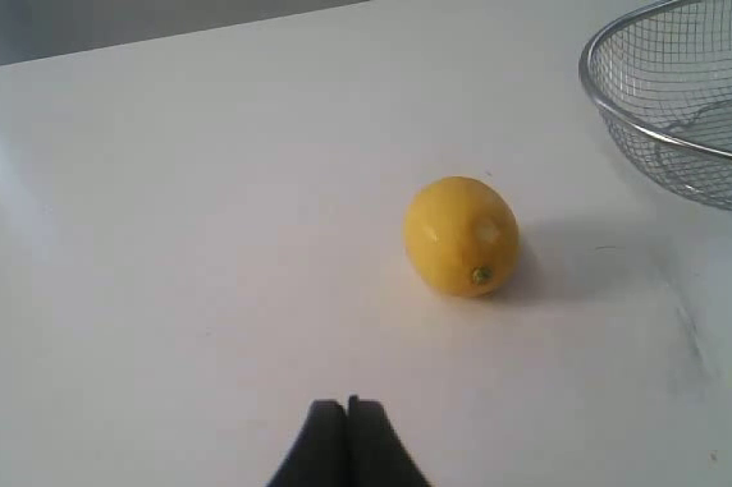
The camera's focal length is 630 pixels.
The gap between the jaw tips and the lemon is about 17.9 cm.
